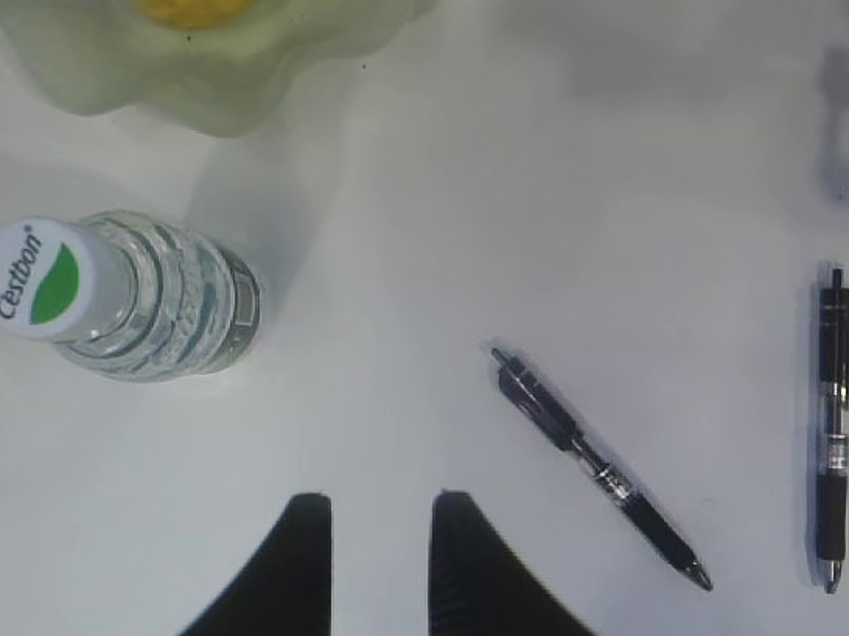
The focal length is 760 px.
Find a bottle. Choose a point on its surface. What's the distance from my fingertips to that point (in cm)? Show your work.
Where the fingertips would meet: pixel (381, 549), depth ≈ 12.0 cm
Bottle: pixel (165, 304), depth ≈ 23.2 cm
Ahead = object depth - fingertip depth = 23.2 - 12.0 = 11.2 cm
Right of the fingertips ≈ -6.3 cm
Down from the fingertips ≈ -4.5 cm
Straight-line distance = sqrt(ahead^2 + right^2 + down^2) = sqrt(11.2^2 + (-6.3)^2 + (-4.5)^2) = 13.6 cm
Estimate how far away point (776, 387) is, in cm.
35.6
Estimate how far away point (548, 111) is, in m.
0.361
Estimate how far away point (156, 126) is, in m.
0.373
